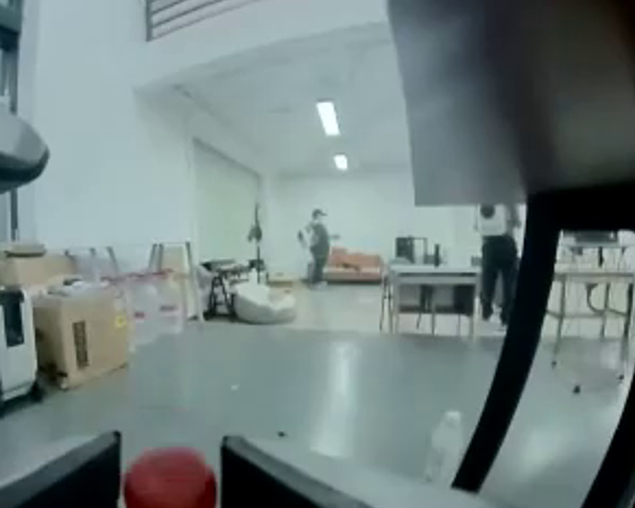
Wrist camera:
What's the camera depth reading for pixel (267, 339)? 2.75 m
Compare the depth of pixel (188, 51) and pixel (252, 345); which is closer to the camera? Pixel (252, 345)
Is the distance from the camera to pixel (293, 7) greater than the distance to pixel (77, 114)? Yep
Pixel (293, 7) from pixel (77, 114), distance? 2.27 m
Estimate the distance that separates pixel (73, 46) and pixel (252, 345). 3.22 m
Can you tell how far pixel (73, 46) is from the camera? 2.23 m
